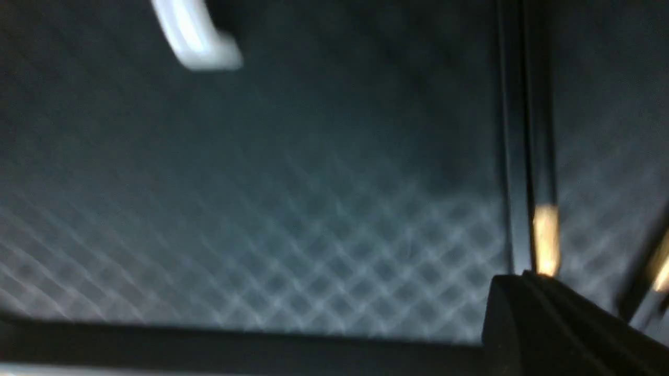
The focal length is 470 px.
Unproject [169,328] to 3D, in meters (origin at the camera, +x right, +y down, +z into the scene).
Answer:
(-0.064, 0.052, 0.182)

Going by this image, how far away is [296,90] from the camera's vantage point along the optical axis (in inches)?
5.59

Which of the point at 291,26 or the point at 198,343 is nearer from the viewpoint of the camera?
the point at 291,26

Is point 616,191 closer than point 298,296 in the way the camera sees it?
Yes

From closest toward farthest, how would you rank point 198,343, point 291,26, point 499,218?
1. point 291,26
2. point 499,218
3. point 198,343

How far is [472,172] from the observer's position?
0.149m

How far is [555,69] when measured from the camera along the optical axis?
135mm

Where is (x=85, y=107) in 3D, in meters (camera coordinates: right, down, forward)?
(-0.079, -0.027, 0.149)

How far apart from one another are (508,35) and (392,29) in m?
0.032

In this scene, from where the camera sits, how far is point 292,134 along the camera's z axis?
0.148 metres

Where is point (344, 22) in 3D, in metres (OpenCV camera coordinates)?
(0.002, -0.048, 0.133)

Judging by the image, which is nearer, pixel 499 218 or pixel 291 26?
pixel 291 26

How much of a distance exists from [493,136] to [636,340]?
7.4 centimetres

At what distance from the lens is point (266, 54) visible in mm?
138

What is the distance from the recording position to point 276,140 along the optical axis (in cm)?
14.9

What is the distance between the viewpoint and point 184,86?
0.144 meters

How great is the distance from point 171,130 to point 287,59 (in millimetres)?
44

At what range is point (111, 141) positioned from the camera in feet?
0.503

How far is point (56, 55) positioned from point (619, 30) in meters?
0.162

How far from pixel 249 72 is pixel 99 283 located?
0.327 feet

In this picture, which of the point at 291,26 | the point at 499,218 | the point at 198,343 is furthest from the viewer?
the point at 198,343

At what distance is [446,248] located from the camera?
0.160 m

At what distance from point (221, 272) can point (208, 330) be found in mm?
28
